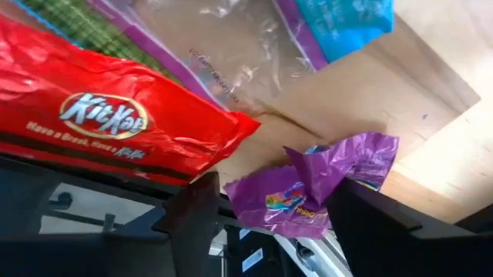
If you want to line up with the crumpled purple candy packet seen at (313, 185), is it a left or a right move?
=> Right.
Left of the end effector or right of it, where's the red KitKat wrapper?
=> Left.
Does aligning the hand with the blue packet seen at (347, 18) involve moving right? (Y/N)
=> Y.
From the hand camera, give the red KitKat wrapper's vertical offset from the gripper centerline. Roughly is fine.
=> Up: 4 cm.
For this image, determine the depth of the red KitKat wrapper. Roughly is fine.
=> Roughly 6 cm.
